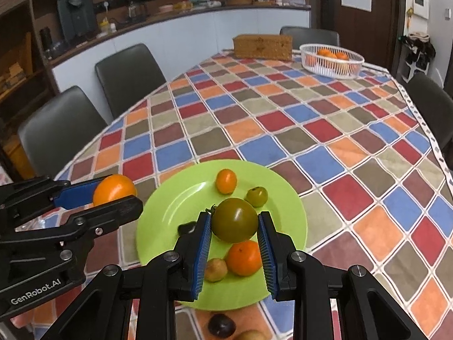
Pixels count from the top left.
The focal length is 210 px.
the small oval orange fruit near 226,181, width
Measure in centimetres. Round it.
3

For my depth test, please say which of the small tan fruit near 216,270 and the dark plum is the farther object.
small tan fruit

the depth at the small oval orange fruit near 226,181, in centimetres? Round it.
28

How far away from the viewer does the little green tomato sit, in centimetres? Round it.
26

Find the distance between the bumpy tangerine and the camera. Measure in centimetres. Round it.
19

